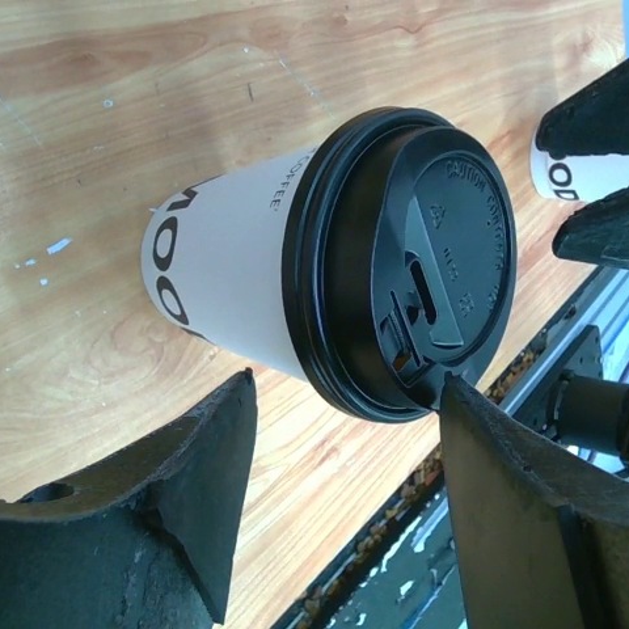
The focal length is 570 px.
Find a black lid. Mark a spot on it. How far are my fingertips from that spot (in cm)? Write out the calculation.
Where the fingertips would meet: at (348, 386), depth ≈ 14.9 cm
Black lid: at (399, 258), depth ≈ 14.1 cm
Forward = object depth − fingertip depth = 14.1 − 14.9 = -0.8 cm
Right of the fingertips ≈ 1.3 cm
Down from the fingertips ≈ -3.3 cm
Straight-line distance = √(forward² + right² + down²) = √((-0.8)² + 1.3² + (-3.3)²) = 3.6 cm
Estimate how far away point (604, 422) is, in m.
0.46
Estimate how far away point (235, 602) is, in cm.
26.6
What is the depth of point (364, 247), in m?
0.13
